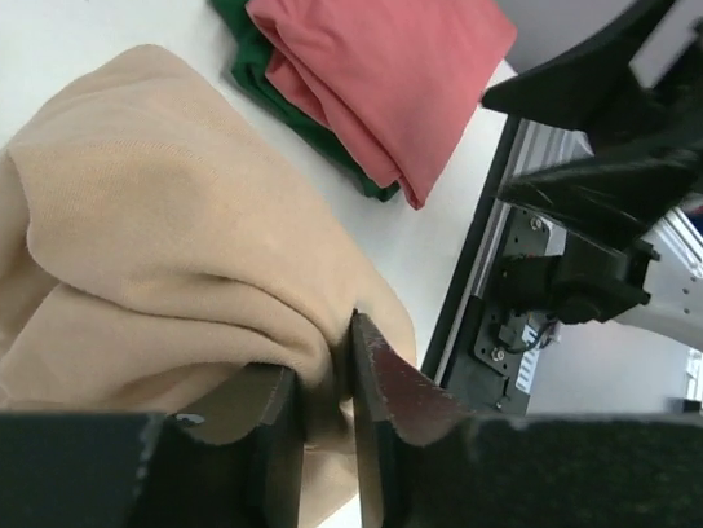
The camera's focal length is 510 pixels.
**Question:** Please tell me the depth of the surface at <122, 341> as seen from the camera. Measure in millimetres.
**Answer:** 101 mm.

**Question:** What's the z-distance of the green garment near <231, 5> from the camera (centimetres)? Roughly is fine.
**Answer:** 40 cm.

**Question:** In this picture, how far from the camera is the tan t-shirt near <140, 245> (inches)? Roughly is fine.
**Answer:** 4 in.

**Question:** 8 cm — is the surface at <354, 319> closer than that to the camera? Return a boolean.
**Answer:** False

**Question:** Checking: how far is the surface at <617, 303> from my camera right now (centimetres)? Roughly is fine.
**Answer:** 46 cm.

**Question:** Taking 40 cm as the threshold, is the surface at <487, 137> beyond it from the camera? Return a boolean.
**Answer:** True

